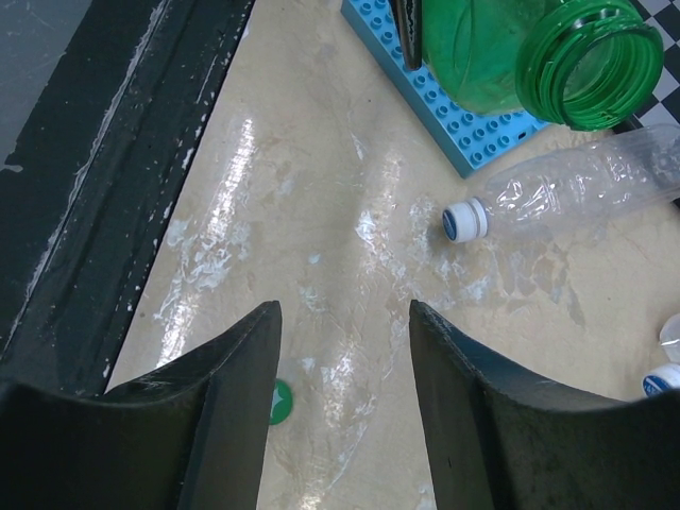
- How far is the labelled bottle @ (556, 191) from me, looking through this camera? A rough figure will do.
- The distance from the camera to the labelled bottle @ (556, 191) comes out to 304mm.
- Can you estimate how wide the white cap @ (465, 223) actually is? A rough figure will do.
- The white cap @ (465, 223) has a width of 31mm.
